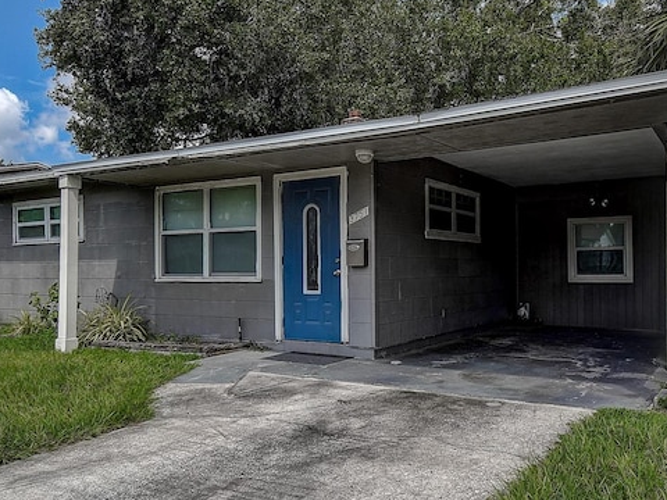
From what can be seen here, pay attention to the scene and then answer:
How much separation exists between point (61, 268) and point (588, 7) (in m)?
14.1

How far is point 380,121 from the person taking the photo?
514cm

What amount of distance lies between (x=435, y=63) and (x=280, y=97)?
3686 mm

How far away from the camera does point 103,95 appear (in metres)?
13.1

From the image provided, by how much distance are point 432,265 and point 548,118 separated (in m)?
3.42

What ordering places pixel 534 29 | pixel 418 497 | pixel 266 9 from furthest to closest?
pixel 534 29 → pixel 266 9 → pixel 418 497

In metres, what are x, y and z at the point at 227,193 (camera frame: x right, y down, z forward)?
(-1.40, -0.74, 7.76)

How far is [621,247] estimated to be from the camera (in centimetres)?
934

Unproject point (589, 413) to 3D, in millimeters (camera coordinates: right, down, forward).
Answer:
(1775, 1130, 3958)

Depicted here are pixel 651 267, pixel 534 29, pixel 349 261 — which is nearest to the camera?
pixel 349 261

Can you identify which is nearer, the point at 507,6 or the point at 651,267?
the point at 651,267

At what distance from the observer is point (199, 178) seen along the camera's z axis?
25.7 ft

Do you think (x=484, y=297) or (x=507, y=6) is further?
(x=507, y=6)

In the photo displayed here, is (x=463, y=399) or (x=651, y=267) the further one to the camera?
(x=651, y=267)

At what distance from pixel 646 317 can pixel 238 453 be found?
309 inches

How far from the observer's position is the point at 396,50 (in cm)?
1381

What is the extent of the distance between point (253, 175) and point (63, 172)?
235cm

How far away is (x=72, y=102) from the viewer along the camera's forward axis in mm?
13955

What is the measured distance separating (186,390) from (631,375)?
161 inches

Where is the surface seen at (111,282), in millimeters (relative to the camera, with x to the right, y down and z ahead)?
(-3333, 495, 8848)

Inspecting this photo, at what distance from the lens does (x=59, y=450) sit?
368 centimetres

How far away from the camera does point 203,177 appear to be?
7739mm

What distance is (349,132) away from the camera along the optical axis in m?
5.34
